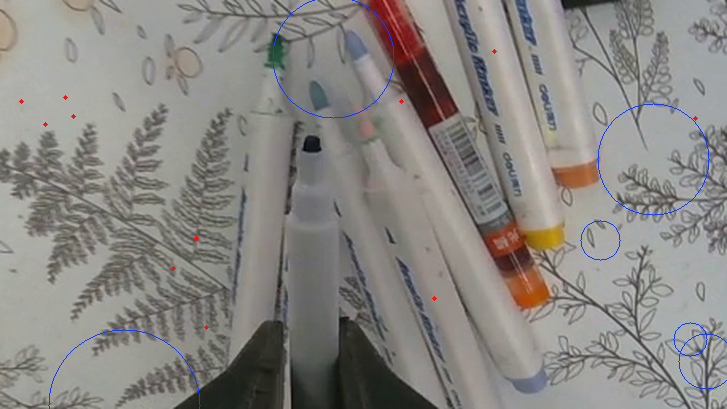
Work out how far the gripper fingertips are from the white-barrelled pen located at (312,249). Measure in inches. 1.7
